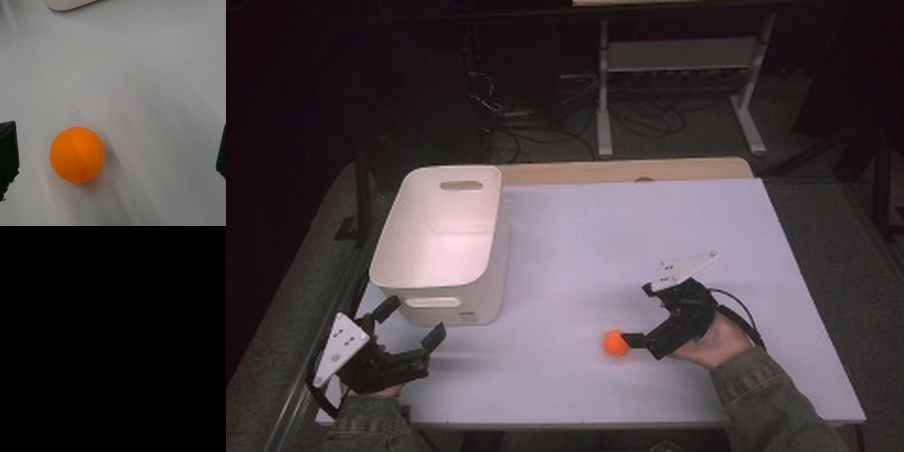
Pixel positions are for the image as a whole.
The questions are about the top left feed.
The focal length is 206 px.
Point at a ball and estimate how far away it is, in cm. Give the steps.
Position in the image: (77, 153)
Endpoints: (77, 126), (77, 183)
Size in pixels = 183 - 126 = 57 px
Actual size ≈ 3.9 cm
Depth = focal length · actual size / size in pixels = 206 · 3.9 / 57 = 14.1 cm
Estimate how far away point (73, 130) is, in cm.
14.6
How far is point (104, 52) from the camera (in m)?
0.232
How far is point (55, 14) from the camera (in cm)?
27.9
